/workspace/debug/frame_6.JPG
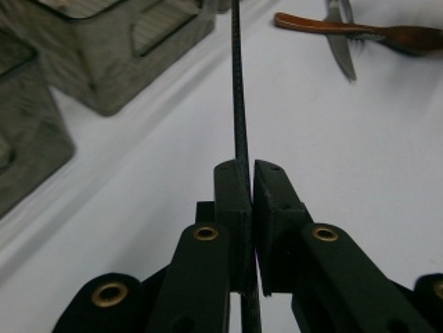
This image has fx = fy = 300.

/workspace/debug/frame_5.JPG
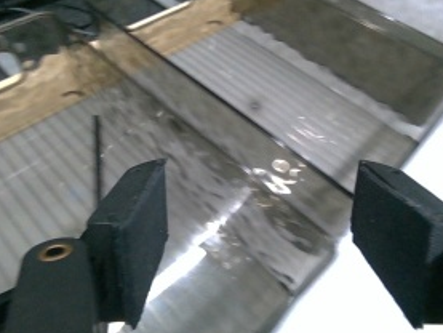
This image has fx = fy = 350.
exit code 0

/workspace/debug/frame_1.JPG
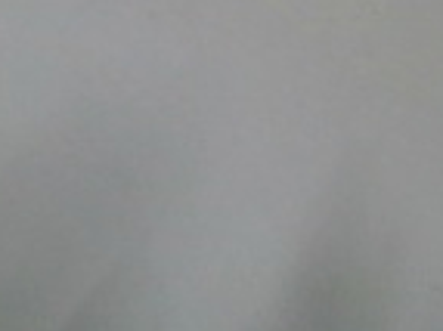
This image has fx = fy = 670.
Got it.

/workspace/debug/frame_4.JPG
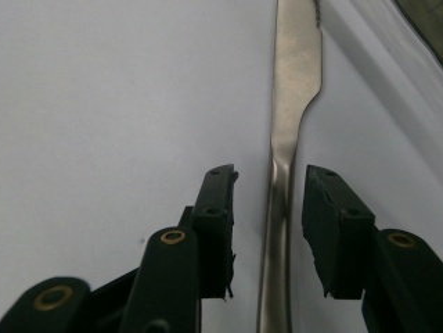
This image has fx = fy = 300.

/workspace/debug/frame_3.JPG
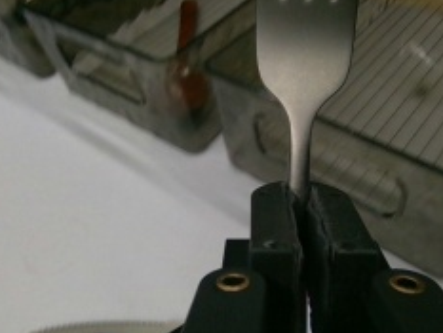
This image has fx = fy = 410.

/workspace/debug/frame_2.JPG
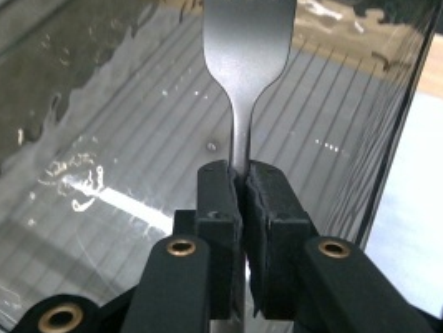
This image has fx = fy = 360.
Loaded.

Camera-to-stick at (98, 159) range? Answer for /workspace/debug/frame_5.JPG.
273 millimeters

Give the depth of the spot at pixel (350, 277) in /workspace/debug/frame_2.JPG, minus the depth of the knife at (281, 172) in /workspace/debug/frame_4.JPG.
-58 millimeters

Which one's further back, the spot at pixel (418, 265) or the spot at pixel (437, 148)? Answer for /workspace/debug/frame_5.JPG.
the spot at pixel (437, 148)

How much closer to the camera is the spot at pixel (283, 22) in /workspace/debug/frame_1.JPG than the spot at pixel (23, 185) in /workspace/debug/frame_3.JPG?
93 millimeters

